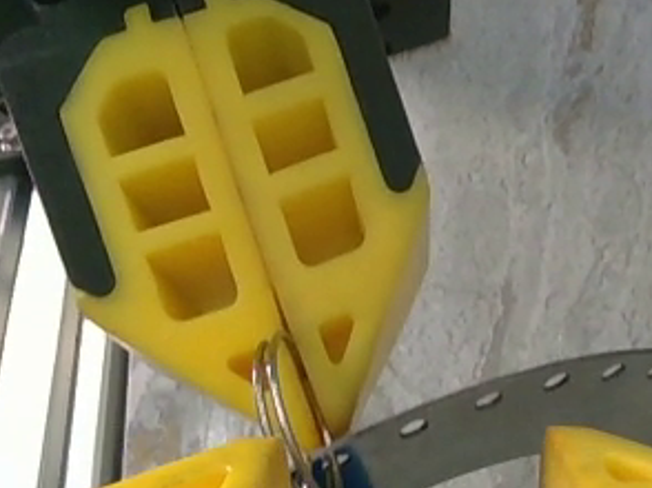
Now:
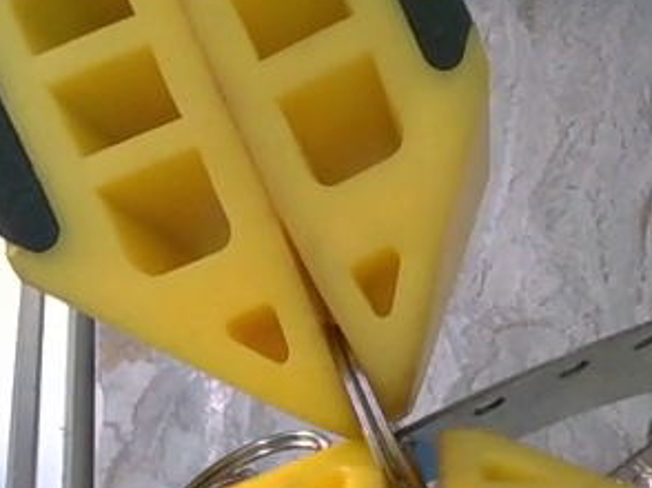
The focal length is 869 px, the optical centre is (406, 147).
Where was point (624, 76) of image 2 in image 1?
out of view
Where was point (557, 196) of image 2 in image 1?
[593, 316]
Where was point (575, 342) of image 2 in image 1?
hidden
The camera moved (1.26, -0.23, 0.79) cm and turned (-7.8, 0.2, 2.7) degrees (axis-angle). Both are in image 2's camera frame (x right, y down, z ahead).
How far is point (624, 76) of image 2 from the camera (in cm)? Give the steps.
Match in image 1: out of view, so can't triangulate
Depth by eye ≈ 29.5 cm
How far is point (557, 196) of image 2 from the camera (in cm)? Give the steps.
Match in image 1: (593, 316)
Lens distortion: small
Without the rotation = (593, 316) rotated by (7.8, -0.2, -2.7) degrees = (592, 187)
Shift in x = 592 − 557 = 35 px
Pixels from centre = 592 − 406 = 186 px
Depth = (focal length × move right − pixels from centre × move ahead) / shift = (869 × 1.26 − 186 × 0.79) / 35 = (1094.94 − 146.94) / 35 = 948 / 35 = 27.1 cm
